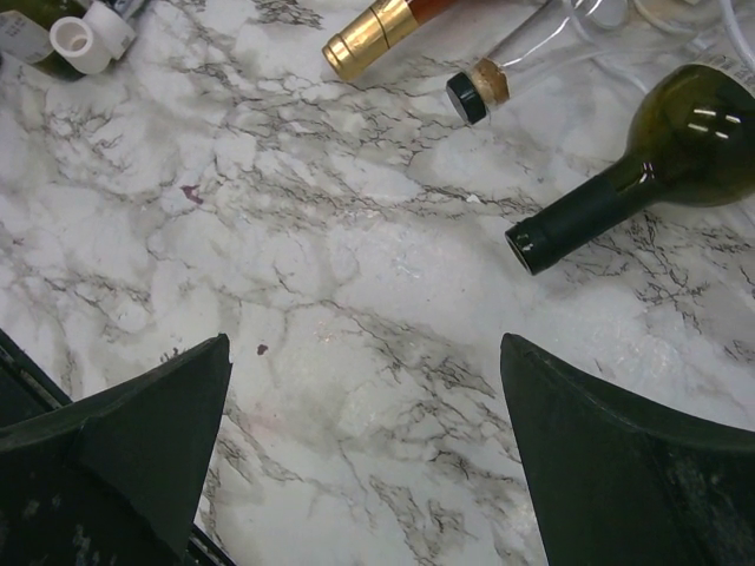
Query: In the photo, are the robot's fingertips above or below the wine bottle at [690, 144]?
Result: below
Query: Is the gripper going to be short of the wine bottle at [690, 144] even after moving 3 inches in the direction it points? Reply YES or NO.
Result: YES
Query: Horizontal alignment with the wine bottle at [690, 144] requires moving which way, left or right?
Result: right
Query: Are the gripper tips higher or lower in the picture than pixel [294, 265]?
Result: lower
